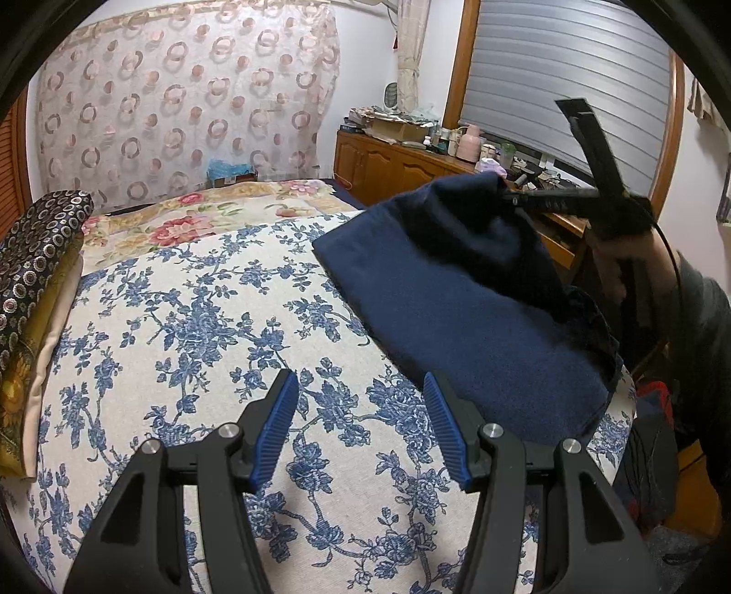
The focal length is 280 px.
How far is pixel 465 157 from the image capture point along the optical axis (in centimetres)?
145.2

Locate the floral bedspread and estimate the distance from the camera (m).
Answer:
[192, 329], 0.203 m

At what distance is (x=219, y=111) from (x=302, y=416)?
2.052 m

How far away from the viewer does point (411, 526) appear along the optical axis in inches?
4.79

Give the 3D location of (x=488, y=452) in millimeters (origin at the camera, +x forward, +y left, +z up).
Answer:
(68, -37, -44)

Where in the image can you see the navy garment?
[457, 292]

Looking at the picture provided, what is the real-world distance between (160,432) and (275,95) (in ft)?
6.959

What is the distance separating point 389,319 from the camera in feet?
0.784

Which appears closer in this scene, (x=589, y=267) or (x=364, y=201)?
(x=589, y=267)

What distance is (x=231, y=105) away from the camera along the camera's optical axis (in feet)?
4.600

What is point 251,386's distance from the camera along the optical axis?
176 millimetres

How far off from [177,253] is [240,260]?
90 millimetres

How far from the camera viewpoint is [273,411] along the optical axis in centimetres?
8.7

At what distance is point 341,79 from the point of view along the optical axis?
1678 mm

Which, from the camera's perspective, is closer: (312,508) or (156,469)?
(156,469)

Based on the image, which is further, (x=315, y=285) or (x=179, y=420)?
(x=315, y=285)

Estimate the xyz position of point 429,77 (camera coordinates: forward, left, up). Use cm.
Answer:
(153.9, -49.3, 167.4)

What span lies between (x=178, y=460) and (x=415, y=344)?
0.186 metres

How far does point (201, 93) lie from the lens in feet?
4.025
